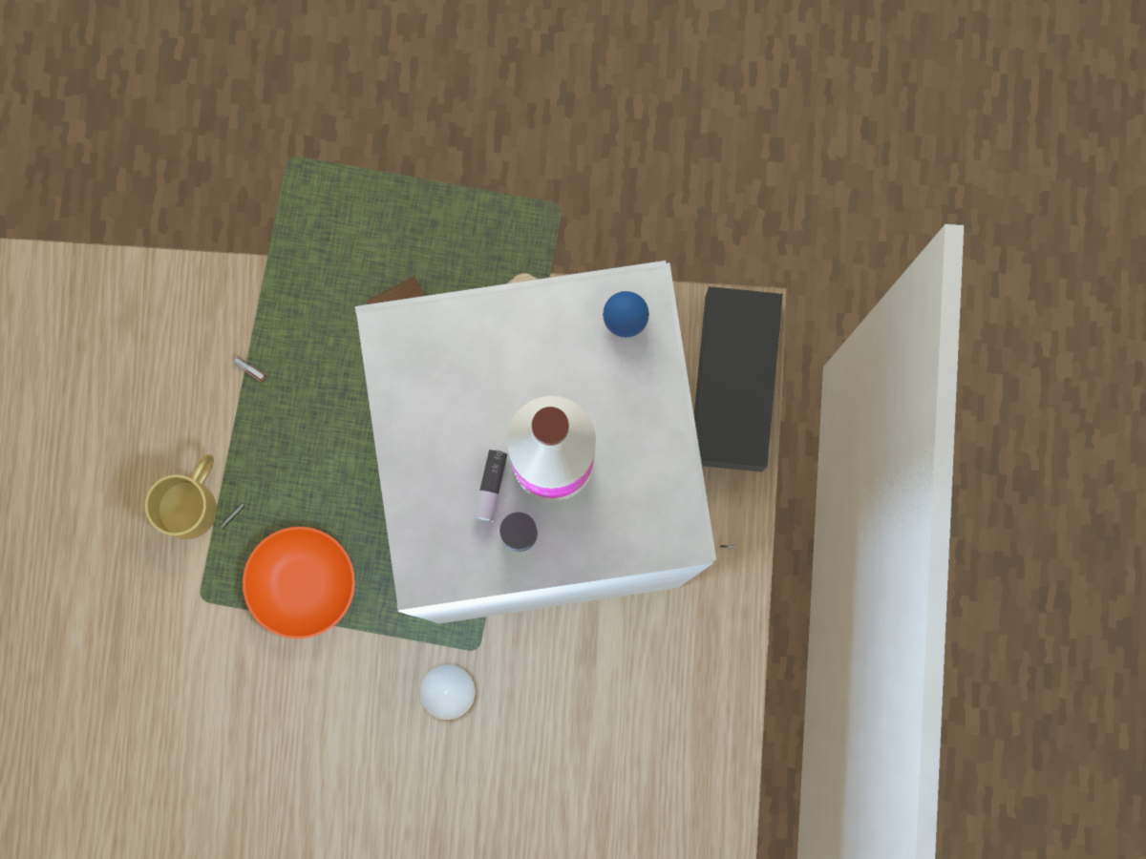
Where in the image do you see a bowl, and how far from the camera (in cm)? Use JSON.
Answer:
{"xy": [298, 582], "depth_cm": 258.3}

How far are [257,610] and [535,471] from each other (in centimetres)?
88.0

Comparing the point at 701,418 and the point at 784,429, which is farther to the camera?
the point at 784,429

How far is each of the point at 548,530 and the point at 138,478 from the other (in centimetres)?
81.9

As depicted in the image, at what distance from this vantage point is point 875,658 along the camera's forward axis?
2564 millimetres

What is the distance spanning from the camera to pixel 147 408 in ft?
8.57

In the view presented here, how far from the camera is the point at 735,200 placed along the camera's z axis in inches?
132.66

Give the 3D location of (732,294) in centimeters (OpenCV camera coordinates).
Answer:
(19.5, -16.5, 255.7)

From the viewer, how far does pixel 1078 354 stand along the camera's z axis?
3343 mm

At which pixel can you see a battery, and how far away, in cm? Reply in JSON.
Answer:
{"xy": [249, 368], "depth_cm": 260.6}

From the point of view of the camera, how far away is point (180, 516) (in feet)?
8.50

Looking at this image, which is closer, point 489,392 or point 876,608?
point 489,392

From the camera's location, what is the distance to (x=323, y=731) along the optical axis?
8.427ft

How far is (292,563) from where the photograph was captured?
2.59m

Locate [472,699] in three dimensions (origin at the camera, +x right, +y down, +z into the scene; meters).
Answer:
(-0.121, 0.325, 2.530)

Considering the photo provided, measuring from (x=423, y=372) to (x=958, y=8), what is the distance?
173.4cm

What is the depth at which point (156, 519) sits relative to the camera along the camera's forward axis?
8.374 ft

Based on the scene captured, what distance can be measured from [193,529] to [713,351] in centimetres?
66.2

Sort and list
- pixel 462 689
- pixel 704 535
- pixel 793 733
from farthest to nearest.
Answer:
pixel 793 733
pixel 462 689
pixel 704 535
